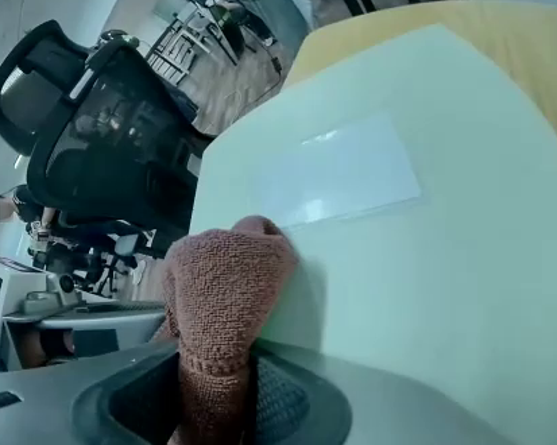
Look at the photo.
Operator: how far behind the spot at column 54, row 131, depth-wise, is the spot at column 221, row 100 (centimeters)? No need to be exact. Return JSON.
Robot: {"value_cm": 188}
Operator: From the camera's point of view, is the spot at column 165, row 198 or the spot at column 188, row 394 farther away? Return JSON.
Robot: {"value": "spot at column 165, row 198"}
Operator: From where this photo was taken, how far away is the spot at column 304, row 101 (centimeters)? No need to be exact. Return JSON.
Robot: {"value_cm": 14}
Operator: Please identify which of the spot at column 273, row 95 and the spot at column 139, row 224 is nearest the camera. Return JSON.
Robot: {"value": "spot at column 139, row 224"}
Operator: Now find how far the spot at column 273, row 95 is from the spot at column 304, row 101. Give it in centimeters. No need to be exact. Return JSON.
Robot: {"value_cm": 172}
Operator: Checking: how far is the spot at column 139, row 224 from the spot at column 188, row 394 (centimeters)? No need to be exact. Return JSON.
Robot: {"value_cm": 58}
